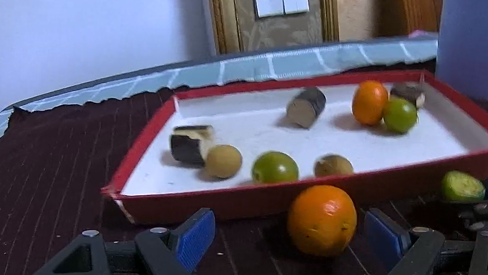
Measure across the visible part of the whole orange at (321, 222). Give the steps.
Physical size: about 4.0 cm
Endpoints: (319, 256), (325, 185)
Size in the image = sqrt((325 - 319)^2 + (256 - 185)^2) = 71 px
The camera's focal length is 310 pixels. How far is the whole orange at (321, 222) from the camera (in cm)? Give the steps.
Depth = focal length * physical size / size in the image = 310 * 4.0 / 71 = 17.5 cm
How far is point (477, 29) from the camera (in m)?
0.338
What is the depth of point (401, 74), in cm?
36.7
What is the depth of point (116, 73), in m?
0.839
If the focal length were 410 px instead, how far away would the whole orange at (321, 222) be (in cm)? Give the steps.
Depth = focal length * physical size / size in the image = 410 * 4.0 / 71 = 23.1 cm
